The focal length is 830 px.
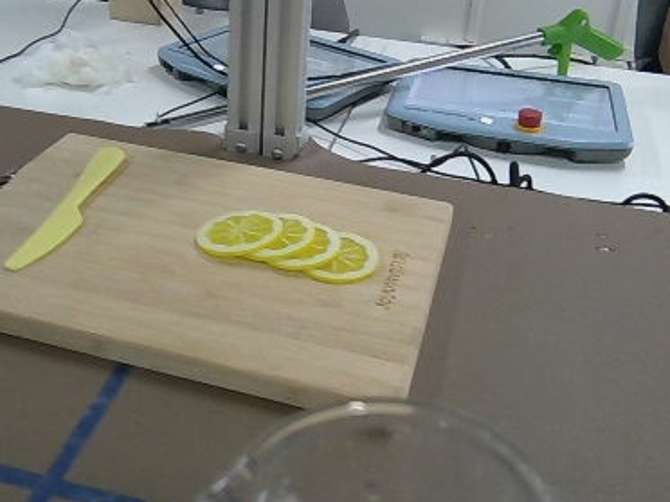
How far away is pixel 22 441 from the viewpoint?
0.428 meters

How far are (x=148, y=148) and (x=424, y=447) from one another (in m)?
0.470

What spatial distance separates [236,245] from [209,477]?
17.7 centimetres

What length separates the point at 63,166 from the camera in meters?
0.646

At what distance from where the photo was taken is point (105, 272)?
0.529 metres

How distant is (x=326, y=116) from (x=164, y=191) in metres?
0.470

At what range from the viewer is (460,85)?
111.8cm

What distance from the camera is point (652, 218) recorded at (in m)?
0.683

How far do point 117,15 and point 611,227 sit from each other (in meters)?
0.968

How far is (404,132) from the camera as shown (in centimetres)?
103.8

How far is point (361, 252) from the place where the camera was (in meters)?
0.566

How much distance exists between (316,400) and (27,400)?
0.156m

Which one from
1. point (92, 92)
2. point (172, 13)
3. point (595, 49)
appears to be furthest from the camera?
point (172, 13)

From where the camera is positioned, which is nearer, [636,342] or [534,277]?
[636,342]

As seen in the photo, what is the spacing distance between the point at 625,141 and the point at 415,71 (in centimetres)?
28.6

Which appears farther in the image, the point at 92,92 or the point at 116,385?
the point at 92,92

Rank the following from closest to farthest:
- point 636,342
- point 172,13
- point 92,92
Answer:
1. point 636,342
2. point 92,92
3. point 172,13

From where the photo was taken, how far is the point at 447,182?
2.328 feet

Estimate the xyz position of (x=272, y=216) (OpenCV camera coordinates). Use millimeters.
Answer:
(-44, -24, 581)

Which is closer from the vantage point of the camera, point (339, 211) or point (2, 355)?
point (2, 355)

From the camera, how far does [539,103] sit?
42.51 inches

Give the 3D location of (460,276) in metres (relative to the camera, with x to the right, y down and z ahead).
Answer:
(0.088, 0.017, 0.592)

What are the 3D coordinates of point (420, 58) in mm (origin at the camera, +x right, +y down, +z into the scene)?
(120, -271, 1160)
